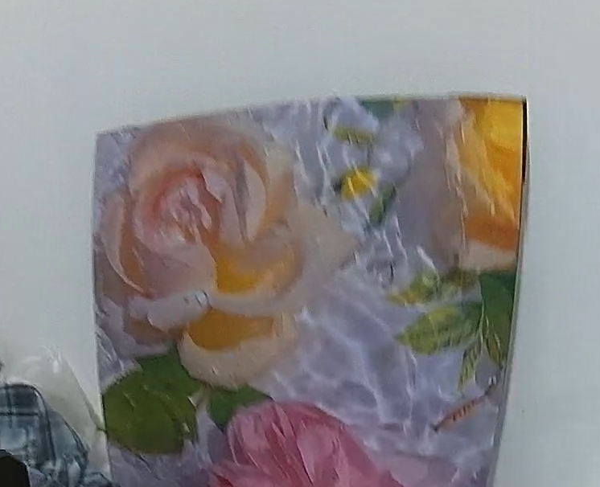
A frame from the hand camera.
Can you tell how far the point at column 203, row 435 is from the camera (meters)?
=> roughly 0.318m
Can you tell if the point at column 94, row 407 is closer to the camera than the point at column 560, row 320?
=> no
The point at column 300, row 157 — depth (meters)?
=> roughly 0.282m
